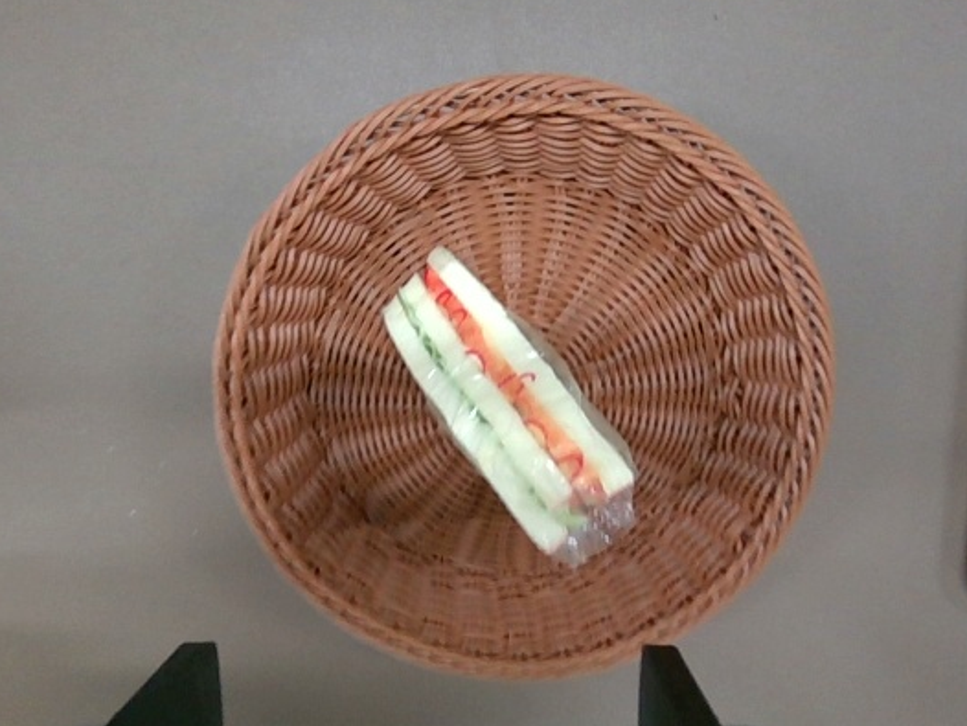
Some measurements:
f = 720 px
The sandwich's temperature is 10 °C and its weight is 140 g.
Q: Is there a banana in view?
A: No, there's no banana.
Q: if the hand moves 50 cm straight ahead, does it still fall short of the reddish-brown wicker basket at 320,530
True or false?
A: false
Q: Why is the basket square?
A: It isn't; the basket is round.
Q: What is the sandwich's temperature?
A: 10 °C
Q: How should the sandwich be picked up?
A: Grip it gently across its narrow sides so the soft bread isn't crushed.
